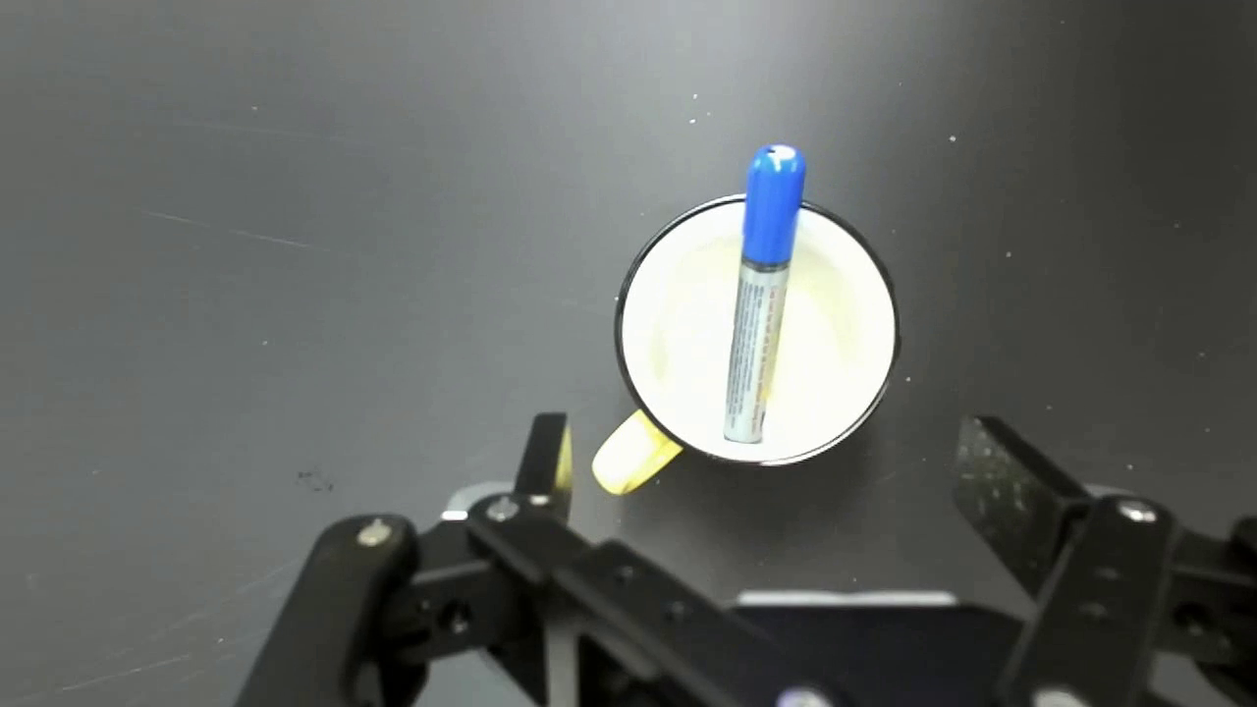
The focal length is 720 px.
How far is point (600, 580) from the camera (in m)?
0.091
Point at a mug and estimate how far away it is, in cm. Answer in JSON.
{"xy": [679, 291], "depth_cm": 25.2}
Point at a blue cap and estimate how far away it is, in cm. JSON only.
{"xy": [779, 168], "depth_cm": 22.7}
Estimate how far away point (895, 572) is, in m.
0.306
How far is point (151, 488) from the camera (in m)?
0.360
